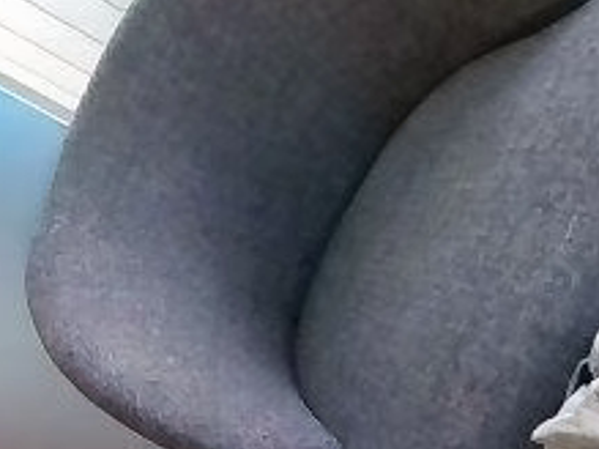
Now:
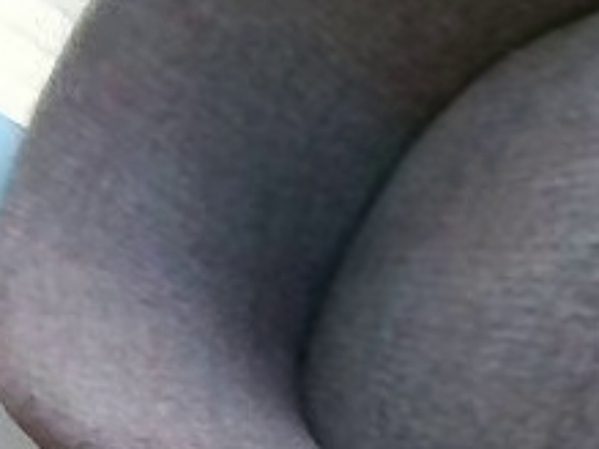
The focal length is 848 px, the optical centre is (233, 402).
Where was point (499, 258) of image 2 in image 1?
[426, 243]
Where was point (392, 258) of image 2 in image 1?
[362, 239]
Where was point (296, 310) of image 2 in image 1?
[291, 281]
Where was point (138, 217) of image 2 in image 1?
[159, 204]
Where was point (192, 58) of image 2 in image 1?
[204, 71]
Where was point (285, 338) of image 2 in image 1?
[281, 303]
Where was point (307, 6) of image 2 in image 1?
[295, 29]
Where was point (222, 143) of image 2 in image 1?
[229, 141]
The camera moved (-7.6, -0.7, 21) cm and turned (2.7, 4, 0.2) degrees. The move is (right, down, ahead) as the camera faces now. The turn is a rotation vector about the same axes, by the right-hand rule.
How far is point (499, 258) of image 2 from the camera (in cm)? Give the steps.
Match in image 1: (426, 243)
Lens distortion: small
Without the rotation = (426, 243) rotated by (-2.7, -4, -0.2) degrees = (363, 285)
Disparity in x = 363 − 499 = -136 px
Pixels from centre = 363 − 233 = 130 px
Depth = (focal length × move right − pixels from centre × move ahead) ÷ disparity = (848 × (-7.6) − 130 × 21) ÷ (-136) = (-6444.8 − 2730) ÷ (-136) = -9174.8 ÷ (-136) = 67.5 cm
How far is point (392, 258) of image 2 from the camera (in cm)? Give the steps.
Match in image 1: (362, 239)
Lens distortion: small
Without the rotation = (362, 239) rotated by (-2.7, -4, -0.2) degrees = (301, 281)
Disparity in x = 301 − 392 = -91 px
Pixels from centre = 301 − 233 = 68 px
Depth = (focal length × move right − pixels from centre × move ahead) ÷ disparity = (848 × (-7.6) − 68 × 21) ÷ (-91) = (-6444.8 − 1428) ÷ (-91) = -7872.8 ÷ (-91) = 86.5 cm
